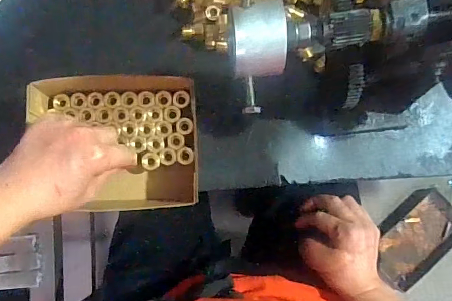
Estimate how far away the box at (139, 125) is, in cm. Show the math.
Endpoints: (25, 119), (197, 119)
Actual size ≈ 16.9 cm
Size in the image = 197 - 25 = 172 px
Focal length ≈ 400 px
Distance from the camera = focal length · actual size / size in the image = 400 · 16.9 / 172 = 39.3 cm
